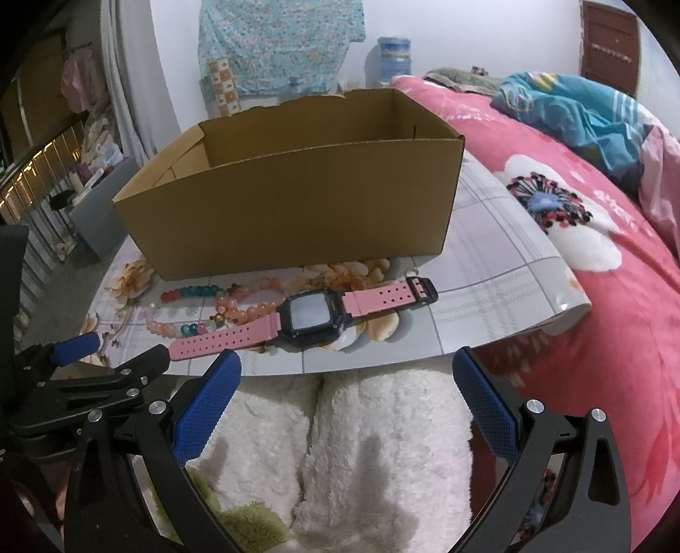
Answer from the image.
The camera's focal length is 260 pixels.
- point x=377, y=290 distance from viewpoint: 20.1 centimetres
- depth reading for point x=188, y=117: 138.5 centimetres
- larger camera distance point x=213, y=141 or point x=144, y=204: Point x=213, y=141
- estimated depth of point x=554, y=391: 18.2 centimetres
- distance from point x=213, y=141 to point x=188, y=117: 172.7 centimetres
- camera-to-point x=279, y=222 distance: 19.3 centimetres
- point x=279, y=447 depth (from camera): 15.8 centimetres
